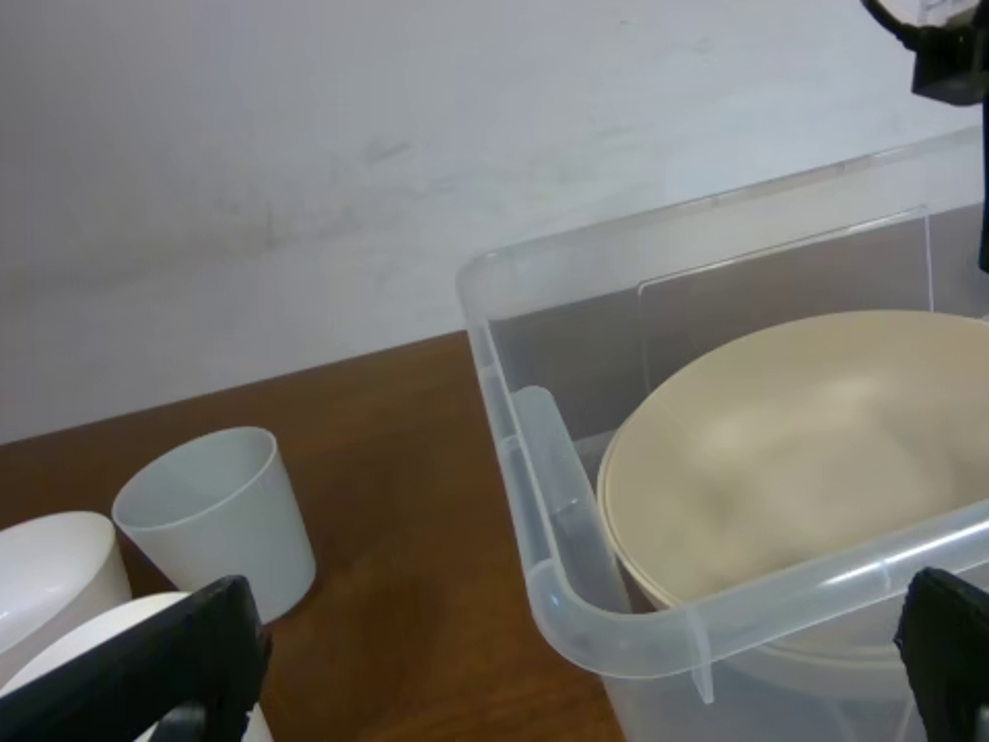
If you were moving the white bowl at x=21, y=586 instead, would you move it right or left, as the camera sees it, to put it dead centre?
Right.
If this photo were flipped horizontally, which side would the white plastic cup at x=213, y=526 be on, left or right?
Right.
With sorted(objs, key=lambda o: o.x), would the white plastic cup appear after or before a detection at the image's centre column?
Before.
